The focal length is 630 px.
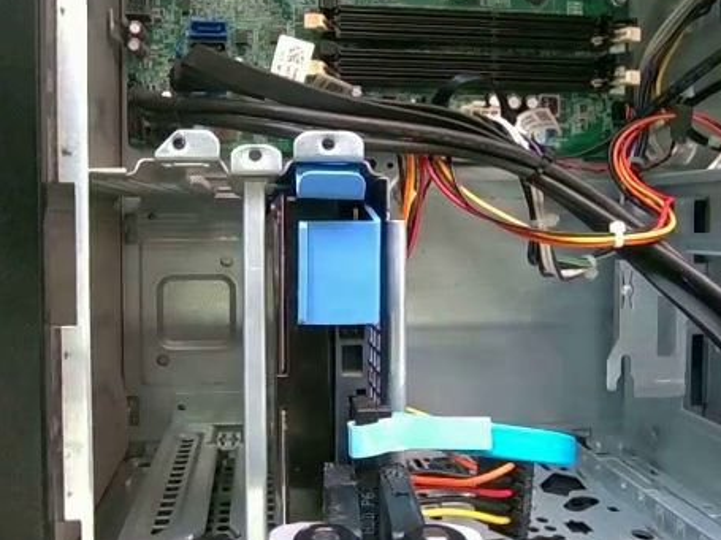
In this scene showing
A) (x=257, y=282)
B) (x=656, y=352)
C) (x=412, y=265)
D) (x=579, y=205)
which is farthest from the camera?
(x=412, y=265)

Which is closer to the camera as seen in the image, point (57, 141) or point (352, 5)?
point (57, 141)

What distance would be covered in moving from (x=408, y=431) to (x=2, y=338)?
0.311 ft

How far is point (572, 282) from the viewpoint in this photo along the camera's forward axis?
1.115 ft

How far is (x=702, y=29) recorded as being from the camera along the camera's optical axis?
0.327 m

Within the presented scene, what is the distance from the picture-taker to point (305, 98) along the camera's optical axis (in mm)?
222

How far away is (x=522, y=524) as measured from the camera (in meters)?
0.179

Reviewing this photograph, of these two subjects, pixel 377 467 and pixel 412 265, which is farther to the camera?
pixel 412 265

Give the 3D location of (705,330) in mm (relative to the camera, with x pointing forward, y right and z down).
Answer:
(224, 120, 21)

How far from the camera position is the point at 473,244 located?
33.0 centimetres

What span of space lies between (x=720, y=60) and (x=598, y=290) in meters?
0.127

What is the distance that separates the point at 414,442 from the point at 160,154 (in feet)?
0.305

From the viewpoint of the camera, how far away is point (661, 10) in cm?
32.6

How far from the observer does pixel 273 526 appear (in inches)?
6.51

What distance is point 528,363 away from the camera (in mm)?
339

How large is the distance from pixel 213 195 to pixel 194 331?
0.067 meters

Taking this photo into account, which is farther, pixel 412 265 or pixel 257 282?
pixel 412 265

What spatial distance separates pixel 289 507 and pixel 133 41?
0.209m

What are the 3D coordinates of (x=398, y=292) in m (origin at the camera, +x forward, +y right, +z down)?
(0.170, 0.010, 0.006)

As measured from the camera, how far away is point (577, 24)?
0.305 m

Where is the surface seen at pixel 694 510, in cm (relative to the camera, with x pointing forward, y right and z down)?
(25.9, 13.3, 9.6)

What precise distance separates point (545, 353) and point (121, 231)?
0.744ft

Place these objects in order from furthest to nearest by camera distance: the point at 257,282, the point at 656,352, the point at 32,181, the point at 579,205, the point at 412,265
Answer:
the point at 412,265 > the point at 656,352 > the point at 579,205 > the point at 257,282 > the point at 32,181
